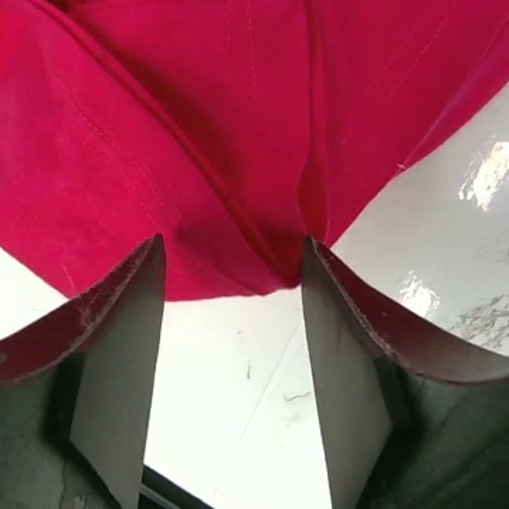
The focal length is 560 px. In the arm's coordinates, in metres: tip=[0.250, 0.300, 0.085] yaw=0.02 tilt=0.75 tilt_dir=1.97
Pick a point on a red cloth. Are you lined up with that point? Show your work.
Red cloth: pixel (199, 38)
Going straight down, the gripper lands at: (238, 246)
Offset right in the picture ~ -0.014 m
Offset up in the picture ~ 0.056 m
Picture right, in the arm's axes = (cos(yaw), sin(yaw)) = (cos(0.02), sin(0.02)) = (1.000, 0.020)
Picture up, in the arm's axes = (-sin(yaw), cos(yaw)) = (-0.020, 1.000)
Move = offset right * picture right + offset up * picture up = -0.014 * (1.000, 0.020) + 0.056 * (-0.020, 1.000) = (-0.015, 0.056) m
Target = tip + move = (0.250, 0.300) + (-0.015, 0.056) = (0.235, 0.356) m
Distance to move = sqrt((-0.015)**2 + 0.056**2) = 0.058 m
Lined up (within 0.02 m)? 0.058 >= 0.02, so no
